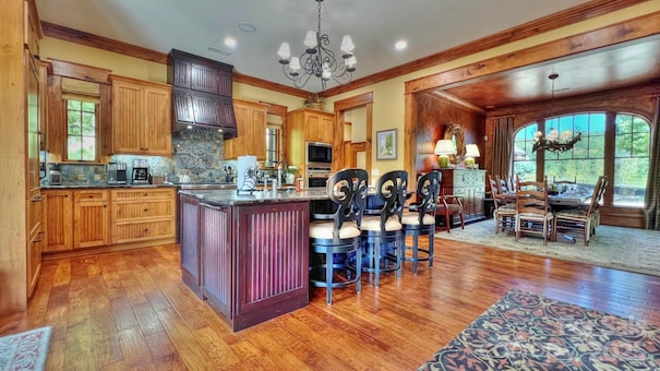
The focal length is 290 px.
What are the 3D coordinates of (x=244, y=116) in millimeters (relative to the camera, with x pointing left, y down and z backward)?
(1631, -1328, -5446)

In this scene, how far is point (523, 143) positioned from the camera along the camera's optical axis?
7.73m

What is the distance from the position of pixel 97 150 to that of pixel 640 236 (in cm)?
925

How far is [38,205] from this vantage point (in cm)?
297

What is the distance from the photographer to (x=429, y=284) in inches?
114

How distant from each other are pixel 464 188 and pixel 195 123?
5420 millimetres

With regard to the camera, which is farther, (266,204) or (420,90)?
(420,90)

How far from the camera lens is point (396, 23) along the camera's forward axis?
3.69 meters

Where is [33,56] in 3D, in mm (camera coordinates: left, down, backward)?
(2754, -1200, -2586)

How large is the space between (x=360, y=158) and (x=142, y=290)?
5.97 meters

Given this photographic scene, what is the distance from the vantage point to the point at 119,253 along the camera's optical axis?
3845 mm

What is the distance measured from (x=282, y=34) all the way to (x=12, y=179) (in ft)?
10.7

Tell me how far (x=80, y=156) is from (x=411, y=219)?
468 cm

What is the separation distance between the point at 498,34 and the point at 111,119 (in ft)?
18.2

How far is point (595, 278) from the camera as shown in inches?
121

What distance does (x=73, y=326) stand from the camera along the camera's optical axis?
1961 mm

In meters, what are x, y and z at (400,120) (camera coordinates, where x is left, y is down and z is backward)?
(-1.31, -1.20, -5.34)

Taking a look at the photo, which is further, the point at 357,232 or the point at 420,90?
the point at 420,90

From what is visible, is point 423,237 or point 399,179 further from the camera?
point 423,237

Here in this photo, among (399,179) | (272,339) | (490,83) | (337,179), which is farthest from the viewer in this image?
(490,83)

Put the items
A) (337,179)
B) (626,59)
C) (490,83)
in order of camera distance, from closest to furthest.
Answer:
(337,179), (626,59), (490,83)

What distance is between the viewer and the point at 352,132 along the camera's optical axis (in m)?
8.07

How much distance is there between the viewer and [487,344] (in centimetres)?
184
